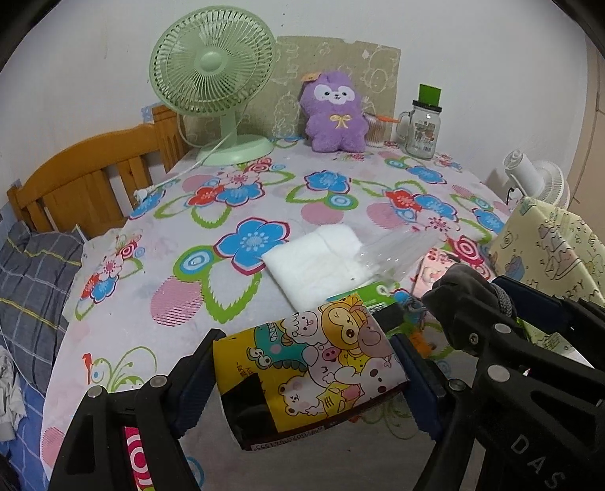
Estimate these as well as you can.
Does the spot at pixel (400, 242) or the spot at pixel (303, 99) sit farther from the camera? Answer in a sentence. Of the spot at pixel (400, 242) and the spot at pixel (303, 99), the more remote from the camera is the spot at pixel (303, 99).
How far into the scene is the spot at pixel (388, 95), counting from the camera (inches)? Answer in a sentence. The distance between the lens and the spot at pixel (388, 95) is 21 inches.
Report the point-to-point distance between the spot at pixel (171, 236) and the spot at pixel (244, 395). Measure in inches. Answer in a sentence. As the crow flies, the spot at pixel (171, 236) to the spot at pixel (244, 395) is 10 inches.
For this image, determine the depth of the spot at pixel (244, 395). Measure in inches. Answer in a sentence. Along the camera's viewing axis, the spot at pixel (244, 395) is 3 inches out.
What is the distance between the camera and the spot at pixel (112, 265) (inches)? Answer in a sentence. The distance between the lens and the spot at pixel (112, 265) is 9 inches.
